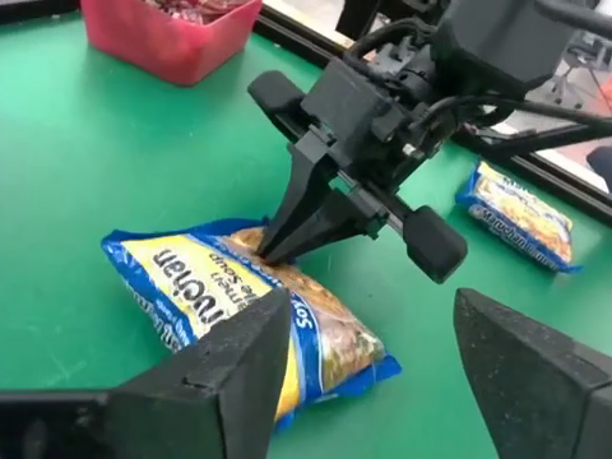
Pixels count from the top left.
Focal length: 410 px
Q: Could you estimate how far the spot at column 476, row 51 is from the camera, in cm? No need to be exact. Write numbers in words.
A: nineteen centimetres
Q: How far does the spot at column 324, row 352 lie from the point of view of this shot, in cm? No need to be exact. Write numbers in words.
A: twenty-two centimetres
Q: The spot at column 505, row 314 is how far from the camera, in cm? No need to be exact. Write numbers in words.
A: eight centimetres
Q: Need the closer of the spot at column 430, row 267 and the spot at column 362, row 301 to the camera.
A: the spot at column 430, row 267
